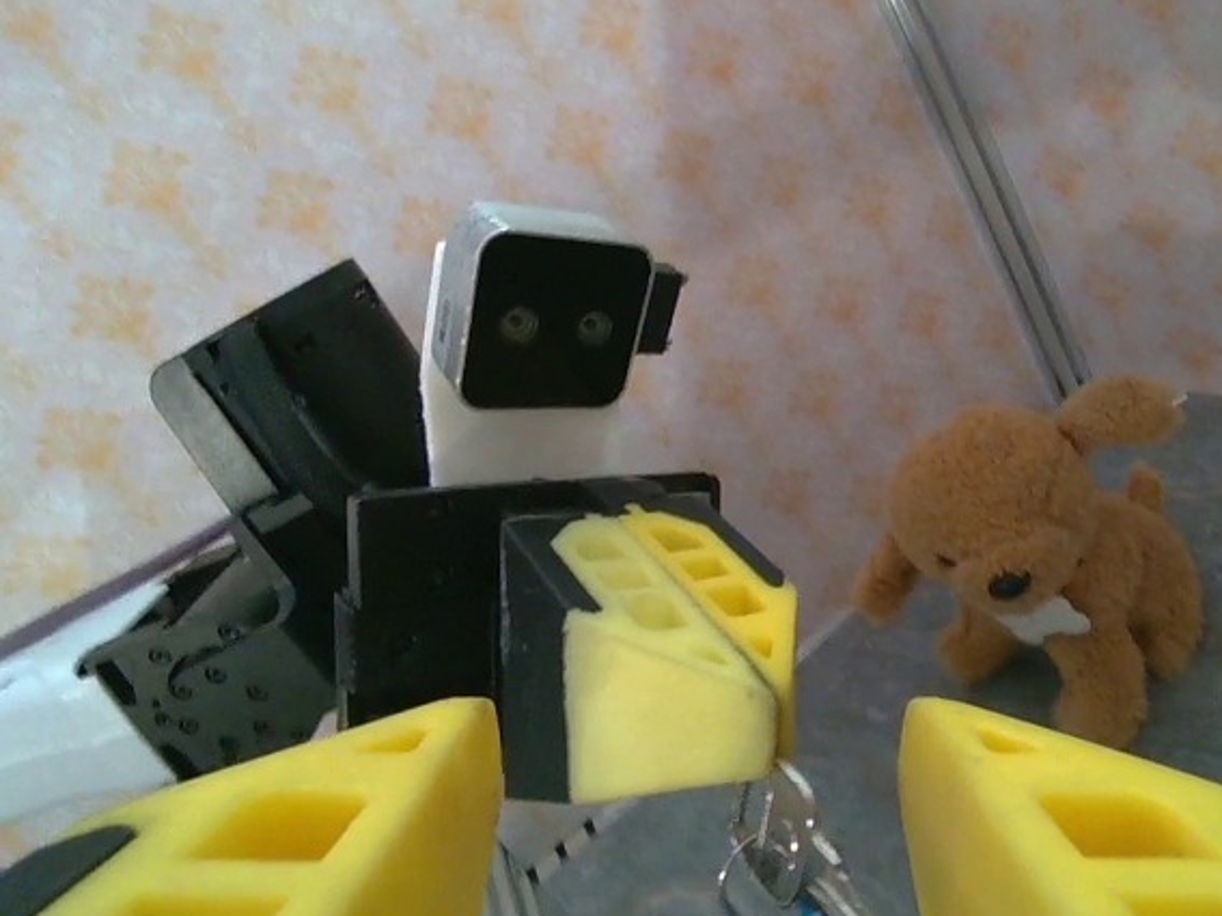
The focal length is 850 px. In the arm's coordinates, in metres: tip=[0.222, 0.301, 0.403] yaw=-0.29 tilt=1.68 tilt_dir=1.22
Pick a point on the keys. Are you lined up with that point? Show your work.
Keys: pixel (809, 893)
Where the gripper would land, going straight down: below the picture
Gap right in the picture ≈ -0.012 m
Gap up in the picture ≈ 0.029 m
Picture right, in the arm's axes = (cos(yaw), sin(yaw)) = (cos(-0.29), sin(-0.29)) = (0.958, -0.286)
Picture up, in the arm's axes = (-sin(yaw), cos(yaw)) = (0.286, 0.958)
Move = gap right × picture right + gap up × picture up = -0.012 × (0.958, -0.286) + 0.029 × (0.286, 0.958) = (-0.003, 0.031) m
New position = tip + move = (0.222, 0.301) + (-0.003, 0.031) = (0.219, 0.332) m
Distance to move = √((-0.003)² + 0.031²) = 0.031 m
Lined up (within 0.02 m)? 0.031 ≥ 0.02, so no
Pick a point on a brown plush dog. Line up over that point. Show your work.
Brown plush dog: pixel (1035, 559)
Where the gripper would land, going straight down: below the picture
Gap right in the picture ≈ 0.082 m
Gap up in the picture ≈ 0.325 m
Picture right, in the arm's axes = (cos(yaw), sin(yaw)) = (cos(-0.29), sin(-0.29)) = (0.958, -0.286)
Picture up, in the arm's axes = (-sin(yaw), cos(yaw)) = (0.286, 0.958)
Move = gap right × picture right + gap up × picture up = 0.082 × (0.958, -0.286) + 0.325 × (0.286, 0.958) = (0.172, 0.288) m
New position = tip + move = (0.222, 0.301) + (0.172, 0.288) = (0.394, 0.589) m
Distance to move = √(0.172² + 0.288²) = 0.335 m
Already lined up (within 0.02 m)? 0.335 ≥ 0.02, so no
